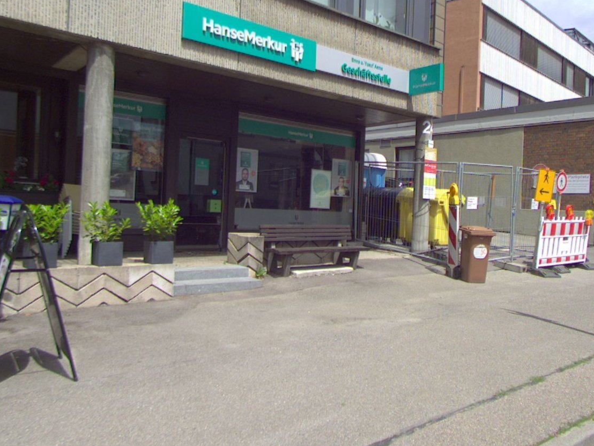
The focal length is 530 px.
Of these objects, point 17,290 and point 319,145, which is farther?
point 319,145

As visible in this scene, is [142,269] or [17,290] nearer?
[17,290]

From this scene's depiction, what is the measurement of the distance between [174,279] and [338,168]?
6.37 m

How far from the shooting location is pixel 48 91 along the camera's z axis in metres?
8.72

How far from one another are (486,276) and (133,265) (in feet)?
19.3

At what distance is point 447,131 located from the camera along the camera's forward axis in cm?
2114

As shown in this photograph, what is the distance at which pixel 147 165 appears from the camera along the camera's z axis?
9.71 meters

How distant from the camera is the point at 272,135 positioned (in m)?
12.8

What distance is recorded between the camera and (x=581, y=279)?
9.70 meters

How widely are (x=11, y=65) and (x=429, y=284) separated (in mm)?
7215

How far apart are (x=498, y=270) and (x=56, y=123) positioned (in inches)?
329

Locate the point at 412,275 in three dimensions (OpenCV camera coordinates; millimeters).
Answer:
(1983, 850, 9131)

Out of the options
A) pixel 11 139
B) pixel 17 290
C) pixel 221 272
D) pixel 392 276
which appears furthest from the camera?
pixel 11 139

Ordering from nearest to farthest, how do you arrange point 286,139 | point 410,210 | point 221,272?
point 221,272 < point 410,210 < point 286,139

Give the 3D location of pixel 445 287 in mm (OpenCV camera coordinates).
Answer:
(2289, 960, 8202)

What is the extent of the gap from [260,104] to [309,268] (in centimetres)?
399

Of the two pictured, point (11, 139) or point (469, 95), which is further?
point (469, 95)

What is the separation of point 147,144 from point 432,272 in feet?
18.5

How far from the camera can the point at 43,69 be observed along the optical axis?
8.34 metres

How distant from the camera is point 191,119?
9.96 m

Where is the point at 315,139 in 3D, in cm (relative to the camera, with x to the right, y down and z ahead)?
(43, -185, 1214)

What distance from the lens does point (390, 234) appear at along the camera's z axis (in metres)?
13.0

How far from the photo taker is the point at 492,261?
11097 mm
